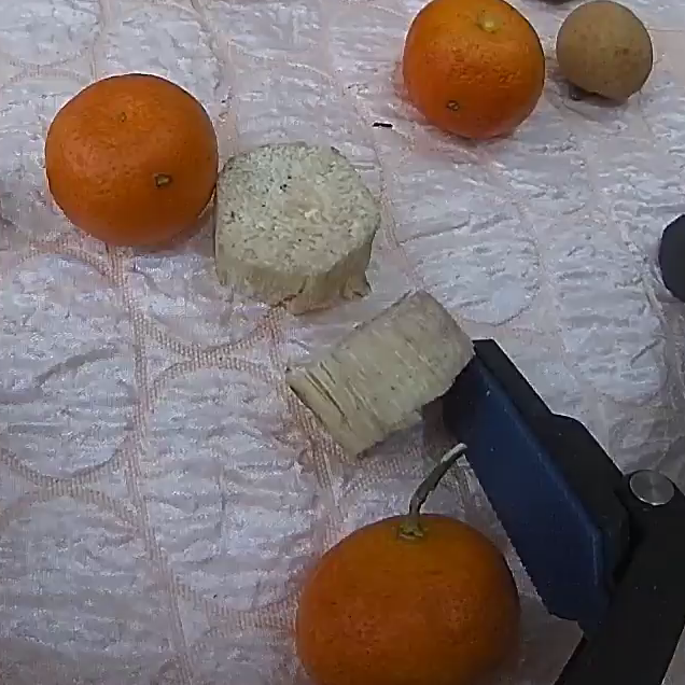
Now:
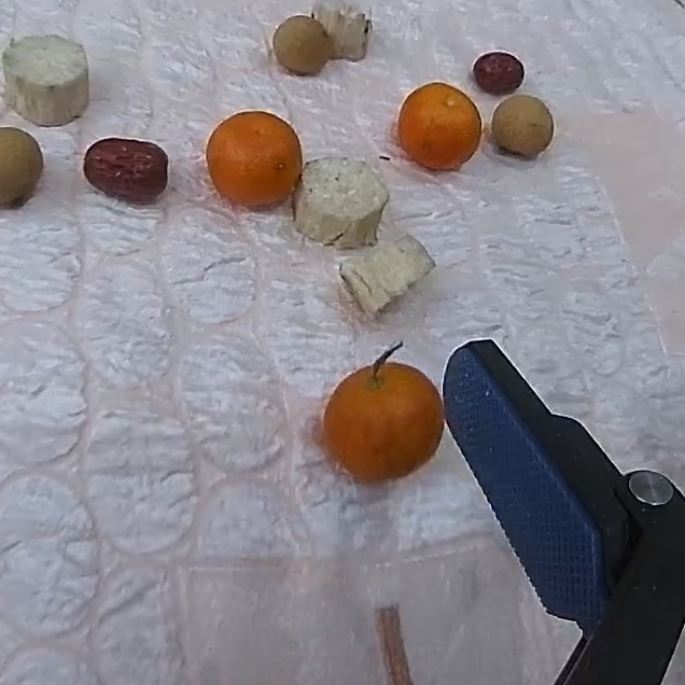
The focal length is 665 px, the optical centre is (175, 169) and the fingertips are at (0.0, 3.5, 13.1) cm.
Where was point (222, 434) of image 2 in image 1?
[61, 681]
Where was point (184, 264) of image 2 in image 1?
[10, 367]
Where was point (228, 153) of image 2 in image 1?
[70, 163]
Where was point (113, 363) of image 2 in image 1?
out of view
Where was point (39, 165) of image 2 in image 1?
out of view
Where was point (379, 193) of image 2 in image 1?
[363, 210]
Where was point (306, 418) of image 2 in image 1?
[222, 648]
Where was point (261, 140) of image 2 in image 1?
[126, 134]
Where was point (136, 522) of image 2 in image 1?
out of view
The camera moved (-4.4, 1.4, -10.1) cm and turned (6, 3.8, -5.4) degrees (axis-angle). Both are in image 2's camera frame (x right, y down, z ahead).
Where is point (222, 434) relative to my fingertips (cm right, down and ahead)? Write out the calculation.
Same point in image 1: (61, 681)
Lens distortion: too large to triangulate
Depth by eye ≈ 17.1 cm
Right of the camera ≈ 1.3 cm
Down from the camera ≈ 7.2 cm
From the fingertips = (right, down, depth) − fingertips = (1.3, 7.2, 17.1) − (0.0, 3.5, 13.1) = (1.3, 3.7, 4.0) cm
If I closed now, would that point be between the fingertips? no
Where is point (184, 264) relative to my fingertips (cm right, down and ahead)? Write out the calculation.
Same point in image 1: (10, 367)
Lens distortion: noticeable, but triangulation still works here
With the camera's turn undone = (10, 367) rotated by (-6, -3.8, 5.4) degrees = (-67, 431)
Shift in x = -67 − 184 = -251 px
Pixels from centre = -67 − 175 = -242 px
Depth = (focal length × move right − pixels from centre × move ahead) / shift = (665 × (-4.4) − (-242) × (-10.1)) / (-251) = (-2926 − 2444.2) / (-251) = -5370.2 / (-251) = 21.4 cm
Right of the camera = (x − centre x) × depth / focal length = (184 − 175) × 21.4 / 665 = 0.3 cm
Down from the camera = (y − centre y) × depth / focal length = (264 − 169) × 21.4 / 665 = 3.1 cm
From the fingertips = (right, down, depth) − fingertips = (0.3, 3.1, 21.4) − (0.0, 3.5, 13.1) = (0.3, -0.4, 8.3) cm
If I closed now, would that point be between the fingertips? no
